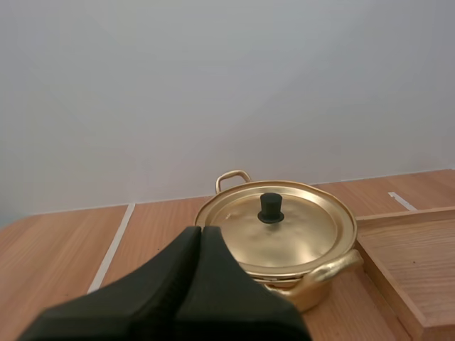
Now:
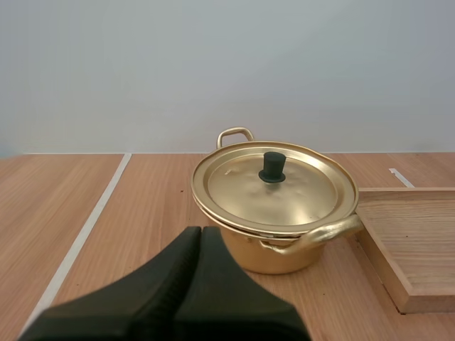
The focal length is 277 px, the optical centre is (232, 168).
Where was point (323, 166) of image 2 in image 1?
[320, 200]
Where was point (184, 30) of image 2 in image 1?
[176, 85]
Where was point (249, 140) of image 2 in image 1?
[246, 181]
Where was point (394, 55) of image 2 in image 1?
[375, 86]
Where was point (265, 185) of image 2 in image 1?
[265, 226]
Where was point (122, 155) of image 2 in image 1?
[126, 206]
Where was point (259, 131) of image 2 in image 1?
[257, 169]
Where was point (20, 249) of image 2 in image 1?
[29, 314]
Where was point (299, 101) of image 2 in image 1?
[291, 138]
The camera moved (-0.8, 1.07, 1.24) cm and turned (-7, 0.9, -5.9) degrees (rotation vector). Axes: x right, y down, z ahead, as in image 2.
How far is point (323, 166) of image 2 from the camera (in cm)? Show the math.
Same point in image 1: (320, 200)
Lens distortion: small
With the camera's turn undone = (320, 200) rotated by (7, -0.9, 5.9) degrees = (313, 175)
Shift in x = 313 − 323 = -10 px
Pixels from centre = 313 − 232 = 81 px
Depth = (focal length × move right − pixels from centre × move ahead) / shift = (277 × (-0.8) − 81 × 1.24) / (-10) = (-221.6 − 100.44) / (-10) = -322.04 / (-10) = 32.2 cm
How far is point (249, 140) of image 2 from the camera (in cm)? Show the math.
Same point in image 1: (246, 181)
Lens distortion: small
With the camera's turn undone = (246, 181) rotated by (7, -0.9, 5.9) degrees = (242, 148)
Shift in y = 148 − 140 = 8 px, too small to triangulate
Depth ≈ 37.4 cm
